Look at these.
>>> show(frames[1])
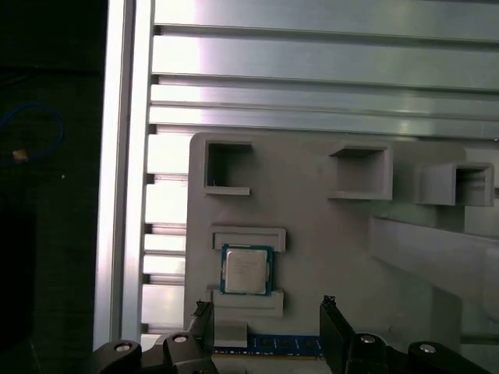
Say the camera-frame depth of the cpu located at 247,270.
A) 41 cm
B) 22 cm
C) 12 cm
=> B
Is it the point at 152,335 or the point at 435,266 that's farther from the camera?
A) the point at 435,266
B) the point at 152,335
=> B
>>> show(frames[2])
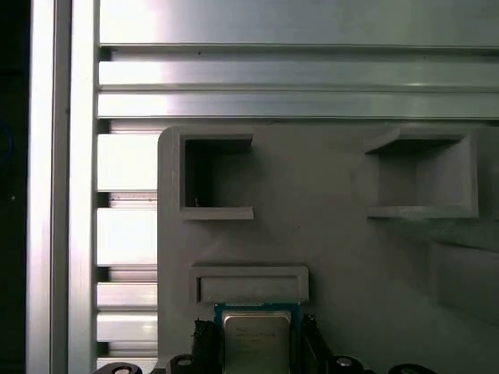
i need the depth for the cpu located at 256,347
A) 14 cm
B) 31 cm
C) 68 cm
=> A
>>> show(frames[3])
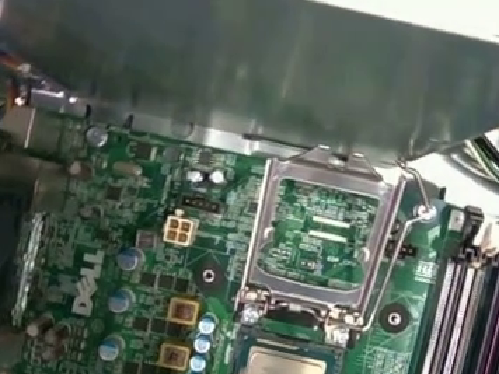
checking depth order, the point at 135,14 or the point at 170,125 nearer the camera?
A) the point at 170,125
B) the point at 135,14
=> B
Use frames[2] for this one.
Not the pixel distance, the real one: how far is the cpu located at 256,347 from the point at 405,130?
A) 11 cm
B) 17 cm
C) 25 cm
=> A
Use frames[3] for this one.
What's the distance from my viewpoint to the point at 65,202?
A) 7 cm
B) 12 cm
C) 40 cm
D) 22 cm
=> D
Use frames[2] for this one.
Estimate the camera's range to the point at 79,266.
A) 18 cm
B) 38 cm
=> A
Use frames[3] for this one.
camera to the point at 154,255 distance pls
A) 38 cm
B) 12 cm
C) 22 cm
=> C
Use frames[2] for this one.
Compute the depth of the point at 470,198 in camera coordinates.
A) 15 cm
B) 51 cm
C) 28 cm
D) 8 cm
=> A
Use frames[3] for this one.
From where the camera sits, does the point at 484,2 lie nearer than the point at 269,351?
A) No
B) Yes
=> B
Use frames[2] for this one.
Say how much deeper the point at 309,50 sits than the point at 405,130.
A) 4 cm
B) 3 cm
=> A
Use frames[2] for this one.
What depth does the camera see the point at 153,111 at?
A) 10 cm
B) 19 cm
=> B
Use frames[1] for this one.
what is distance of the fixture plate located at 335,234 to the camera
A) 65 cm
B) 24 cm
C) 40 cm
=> B
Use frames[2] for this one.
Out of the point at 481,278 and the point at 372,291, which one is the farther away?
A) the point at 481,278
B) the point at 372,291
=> B
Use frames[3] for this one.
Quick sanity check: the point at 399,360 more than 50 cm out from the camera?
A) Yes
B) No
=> B
